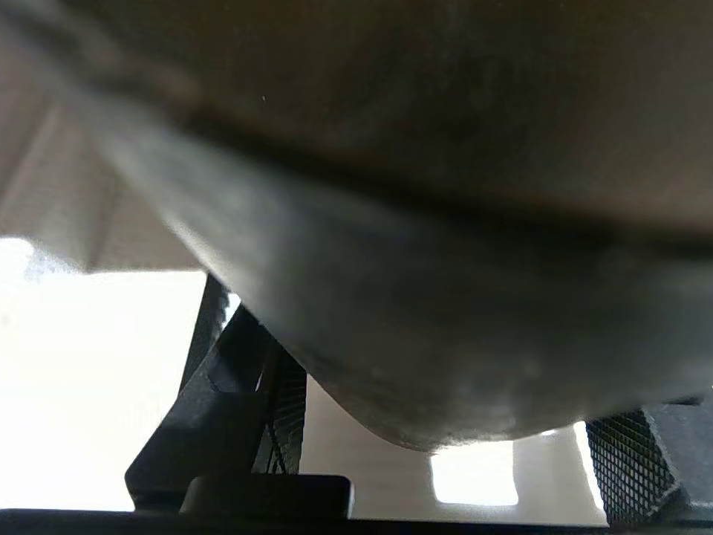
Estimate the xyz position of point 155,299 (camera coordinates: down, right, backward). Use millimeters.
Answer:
(16, -96, -240)

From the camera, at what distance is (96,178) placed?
25.4 centimetres

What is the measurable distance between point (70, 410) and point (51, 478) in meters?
0.03

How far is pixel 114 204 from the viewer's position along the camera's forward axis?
26.5cm

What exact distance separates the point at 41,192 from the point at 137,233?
46 millimetres

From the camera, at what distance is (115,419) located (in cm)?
20.9

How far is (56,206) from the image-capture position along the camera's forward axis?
9.04 inches

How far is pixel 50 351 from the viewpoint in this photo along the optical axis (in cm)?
21.4

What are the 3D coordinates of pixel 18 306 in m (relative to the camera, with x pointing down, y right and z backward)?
(0.015, -0.132, -0.200)

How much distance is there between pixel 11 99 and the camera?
220 millimetres

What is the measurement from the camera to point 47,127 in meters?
0.24

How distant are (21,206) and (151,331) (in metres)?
0.07

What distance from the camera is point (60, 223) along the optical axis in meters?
0.23

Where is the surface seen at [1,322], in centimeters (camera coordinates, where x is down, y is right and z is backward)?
(2.1, -13.4, -19.3)

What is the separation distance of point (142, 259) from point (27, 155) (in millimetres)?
65

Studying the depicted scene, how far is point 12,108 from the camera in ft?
0.72

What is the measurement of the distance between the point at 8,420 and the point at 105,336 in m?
0.05

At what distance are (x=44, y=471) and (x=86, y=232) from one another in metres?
0.11
